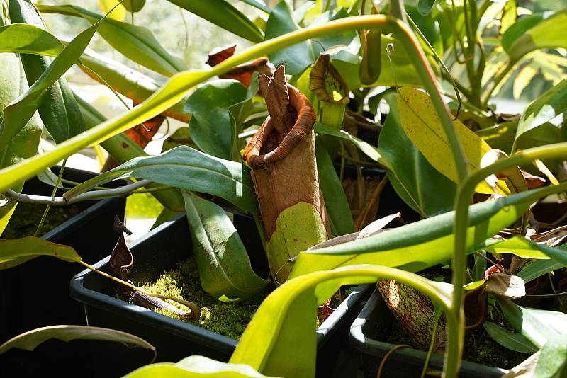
**Question:** In the real world, how long is the black plastic pot at (182, 332) in mm? A rough figure will do.
**Answer:** about 187 millimetres

**Question:** Please determine how far apart the yellowing leaf at (436, 136) and the green leaf at (414, 242) are. Use mm. A rough figure will do.
**Answer:** about 162 millimetres

